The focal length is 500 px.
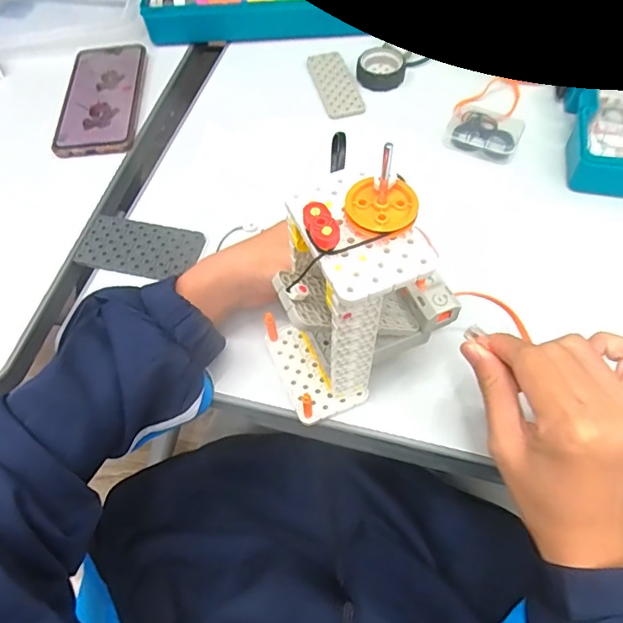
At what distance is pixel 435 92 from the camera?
1.615 feet

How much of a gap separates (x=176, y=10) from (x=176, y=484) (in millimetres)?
489

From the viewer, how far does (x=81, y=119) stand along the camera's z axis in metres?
0.49

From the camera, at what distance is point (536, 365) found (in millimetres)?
253

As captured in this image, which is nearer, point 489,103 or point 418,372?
point 418,372

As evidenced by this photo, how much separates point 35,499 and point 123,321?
11.0 cm

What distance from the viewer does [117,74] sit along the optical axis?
52.7 centimetres

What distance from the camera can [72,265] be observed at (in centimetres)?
40.9

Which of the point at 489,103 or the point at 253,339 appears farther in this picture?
the point at 489,103

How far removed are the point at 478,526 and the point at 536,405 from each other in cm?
23.2

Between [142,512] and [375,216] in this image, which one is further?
[142,512]

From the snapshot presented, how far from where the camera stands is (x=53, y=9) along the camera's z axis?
0.62m

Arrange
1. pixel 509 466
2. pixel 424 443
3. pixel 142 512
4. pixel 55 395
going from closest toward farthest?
pixel 509 466, pixel 55 395, pixel 424 443, pixel 142 512

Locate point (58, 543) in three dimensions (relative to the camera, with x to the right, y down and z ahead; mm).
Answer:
(-148, 135, 290)

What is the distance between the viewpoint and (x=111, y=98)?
0.50m

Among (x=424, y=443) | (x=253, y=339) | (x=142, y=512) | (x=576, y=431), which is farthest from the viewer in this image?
(x=142, y=512)

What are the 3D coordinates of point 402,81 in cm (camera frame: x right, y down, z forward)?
(9.3, -23.3, 50.6)

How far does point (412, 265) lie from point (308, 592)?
230 mm

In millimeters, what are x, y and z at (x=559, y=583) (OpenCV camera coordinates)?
(127, 140, 256)

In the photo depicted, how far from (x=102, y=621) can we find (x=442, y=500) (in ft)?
0.95

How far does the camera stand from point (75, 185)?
1.977 ft

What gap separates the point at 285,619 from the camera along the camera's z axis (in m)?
0.31

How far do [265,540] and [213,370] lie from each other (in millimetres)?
149
